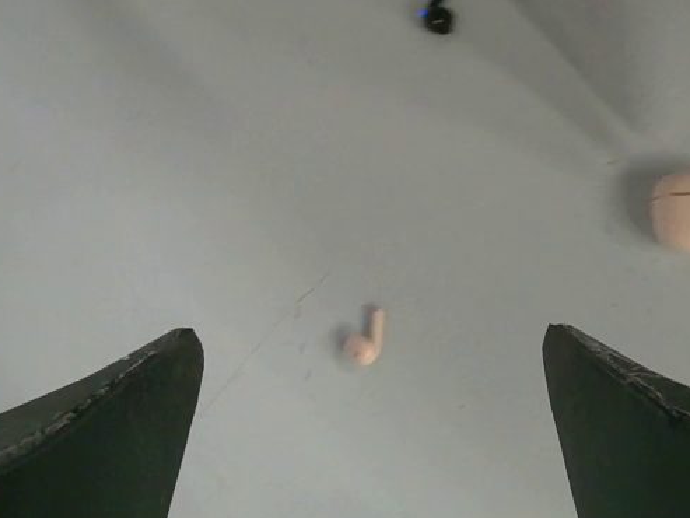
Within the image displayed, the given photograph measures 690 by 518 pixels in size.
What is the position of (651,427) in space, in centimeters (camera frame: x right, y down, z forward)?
(4.6, 2.5, 8.7)

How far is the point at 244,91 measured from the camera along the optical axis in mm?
348

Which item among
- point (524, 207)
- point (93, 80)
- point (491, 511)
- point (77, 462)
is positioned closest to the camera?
point (77, 462)

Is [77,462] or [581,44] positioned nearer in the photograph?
[77,462]

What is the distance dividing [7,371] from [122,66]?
0.598 feet

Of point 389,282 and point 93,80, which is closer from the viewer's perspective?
point 389,282

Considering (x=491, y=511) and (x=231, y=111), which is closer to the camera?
(x=491, y=511)

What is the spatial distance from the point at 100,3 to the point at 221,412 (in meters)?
0.247

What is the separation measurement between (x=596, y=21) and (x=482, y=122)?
3.60 inches

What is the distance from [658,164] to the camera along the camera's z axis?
32.9 cm

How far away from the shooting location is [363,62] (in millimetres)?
346

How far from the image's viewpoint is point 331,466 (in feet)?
1.042

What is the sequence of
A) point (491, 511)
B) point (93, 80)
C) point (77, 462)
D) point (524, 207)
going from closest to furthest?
point (77, 462), point (491, 511), point (524, 207), point (93, 80)

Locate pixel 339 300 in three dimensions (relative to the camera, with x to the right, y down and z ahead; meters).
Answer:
(-0.003, 0.023, 0.329)

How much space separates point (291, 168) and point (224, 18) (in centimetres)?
9.9

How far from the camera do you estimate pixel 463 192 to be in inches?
13.10

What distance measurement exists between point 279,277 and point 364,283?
0.154 feet

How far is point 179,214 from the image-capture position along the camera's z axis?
0.341 m

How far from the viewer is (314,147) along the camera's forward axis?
0.341 metres

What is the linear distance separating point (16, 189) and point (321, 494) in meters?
0.240

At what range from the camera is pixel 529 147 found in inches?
13.15

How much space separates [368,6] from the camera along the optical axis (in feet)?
1.151

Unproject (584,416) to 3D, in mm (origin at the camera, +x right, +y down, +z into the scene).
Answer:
(48, 31, 117)
